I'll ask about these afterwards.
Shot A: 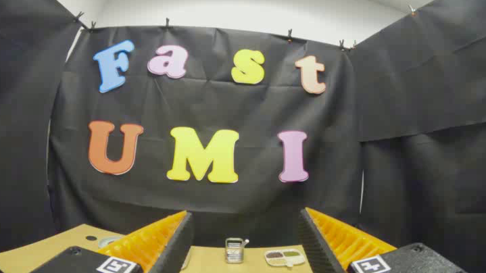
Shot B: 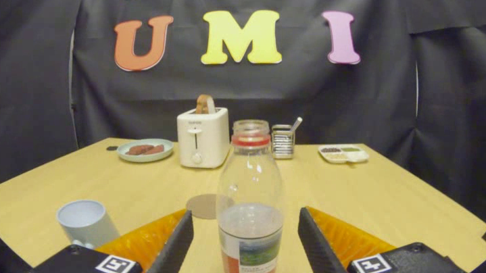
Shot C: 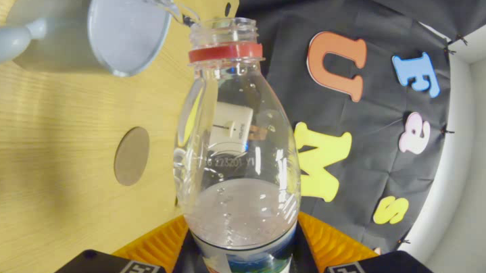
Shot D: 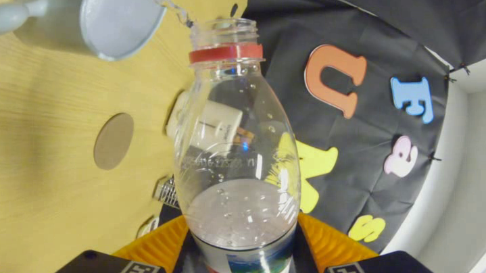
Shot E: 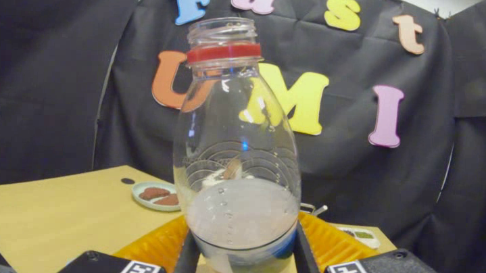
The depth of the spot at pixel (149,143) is nine hundred ninety-four millimetres.
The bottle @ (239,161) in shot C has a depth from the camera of eighty-eight millimetres.
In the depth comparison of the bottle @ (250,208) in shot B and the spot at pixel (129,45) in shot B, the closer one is the bottle @ (250,208) in shot B.
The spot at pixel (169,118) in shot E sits nine hundred eighty-four millimetres from the camera.
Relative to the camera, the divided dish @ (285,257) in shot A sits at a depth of seven hundred forty-three millimetres.
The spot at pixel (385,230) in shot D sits one thousand sixty millimetres from the camera.
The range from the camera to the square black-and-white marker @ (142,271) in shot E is sixty-six millimetres.
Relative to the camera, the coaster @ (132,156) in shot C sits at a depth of three hundred fifty-eight millimetres.
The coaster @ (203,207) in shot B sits four hundred twenty-three millimetres from the camera.
